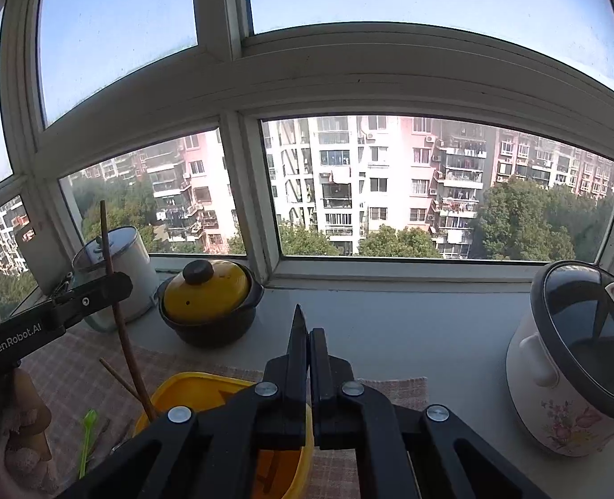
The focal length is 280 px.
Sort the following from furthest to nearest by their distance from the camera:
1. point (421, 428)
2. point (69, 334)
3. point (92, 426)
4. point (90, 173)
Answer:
point (90, 173) > point (69, 334) > point (92, 426) > point (421, 428)

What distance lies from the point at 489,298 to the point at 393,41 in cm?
48.5

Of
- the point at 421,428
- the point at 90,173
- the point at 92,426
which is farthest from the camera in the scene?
the point at 90,173

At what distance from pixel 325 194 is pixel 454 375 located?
373 mm

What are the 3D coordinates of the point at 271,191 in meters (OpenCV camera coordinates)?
(-0.066, -0.108, 0.506)

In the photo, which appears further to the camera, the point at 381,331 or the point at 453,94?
the point at 381,331

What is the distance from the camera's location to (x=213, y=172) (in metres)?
0.51

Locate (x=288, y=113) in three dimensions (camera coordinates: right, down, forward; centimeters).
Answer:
(-2.9, -21.8, 40.3)

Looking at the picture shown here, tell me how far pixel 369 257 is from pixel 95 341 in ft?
1.99

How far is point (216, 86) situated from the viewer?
354mm

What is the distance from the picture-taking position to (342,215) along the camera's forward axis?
513mm

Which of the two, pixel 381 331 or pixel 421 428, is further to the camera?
pixel 381 331

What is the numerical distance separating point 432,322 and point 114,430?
21.47 inches

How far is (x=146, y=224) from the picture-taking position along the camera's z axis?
0.61m

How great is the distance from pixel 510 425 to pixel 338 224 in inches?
17.92

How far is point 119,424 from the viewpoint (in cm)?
28.0

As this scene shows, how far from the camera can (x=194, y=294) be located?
0.39m

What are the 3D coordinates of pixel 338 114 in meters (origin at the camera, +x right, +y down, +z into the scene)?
(0.051, -0.216, 0.403)

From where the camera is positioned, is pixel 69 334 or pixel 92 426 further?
pixel 69 334

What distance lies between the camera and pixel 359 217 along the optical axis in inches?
20.04

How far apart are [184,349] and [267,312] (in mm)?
165

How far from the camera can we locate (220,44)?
12.64 inches

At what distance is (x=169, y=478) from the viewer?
3.9 cm
